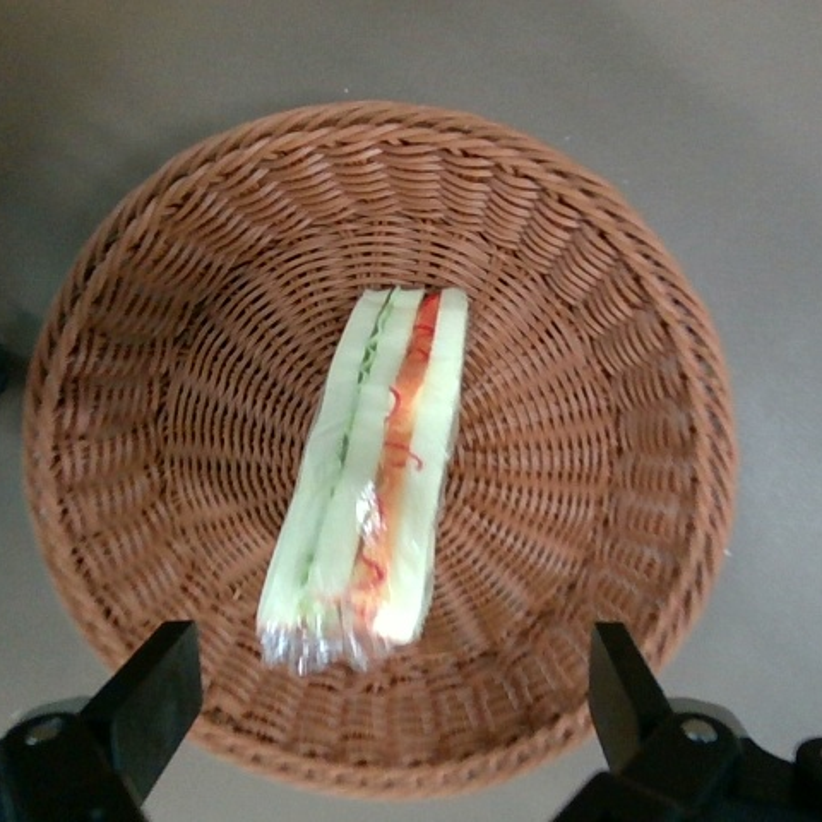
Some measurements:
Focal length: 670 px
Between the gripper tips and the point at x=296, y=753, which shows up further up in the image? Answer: the gripper tips
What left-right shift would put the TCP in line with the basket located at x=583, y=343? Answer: 7.4 cm right
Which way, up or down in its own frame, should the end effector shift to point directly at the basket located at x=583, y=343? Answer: up
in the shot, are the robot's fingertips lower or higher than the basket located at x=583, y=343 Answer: lower
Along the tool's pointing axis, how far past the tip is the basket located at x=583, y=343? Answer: 15.3 cm
